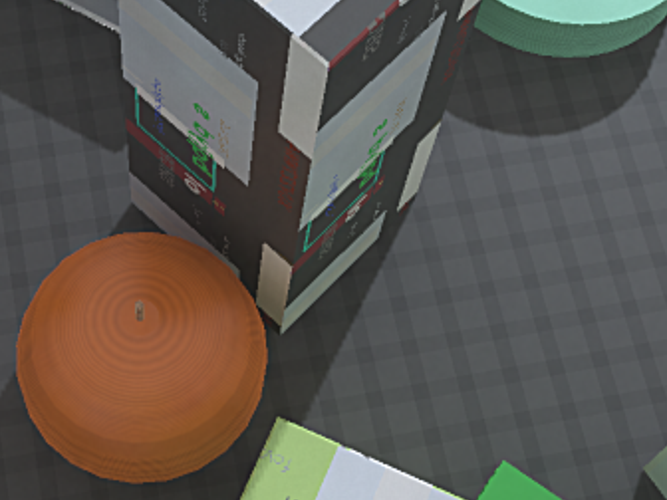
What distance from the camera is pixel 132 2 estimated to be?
0.407 m

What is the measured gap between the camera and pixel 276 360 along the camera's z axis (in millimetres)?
519

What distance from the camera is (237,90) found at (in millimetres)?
398

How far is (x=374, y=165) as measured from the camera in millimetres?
457

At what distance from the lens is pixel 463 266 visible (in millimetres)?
539

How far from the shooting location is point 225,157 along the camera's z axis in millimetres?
439

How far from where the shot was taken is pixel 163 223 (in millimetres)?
526
